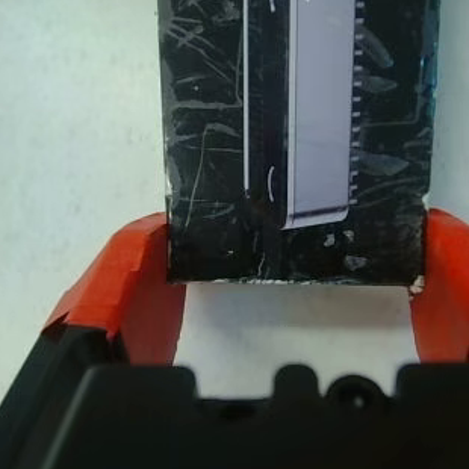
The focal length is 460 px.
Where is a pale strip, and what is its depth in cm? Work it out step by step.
Position in the image: (321, 67)
Edge pixels: (290, 56), (352, 57)
Size in the image = √((352 − 290)² + (57 − 56)²) = 62 px
True size ≈ 1.3 cm
Distance = focal length × true size / size in the image = 460 × 1.3 / 62 = 9.6 cm
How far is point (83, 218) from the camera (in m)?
0.128
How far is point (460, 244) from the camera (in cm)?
9.6
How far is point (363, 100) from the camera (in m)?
0.097
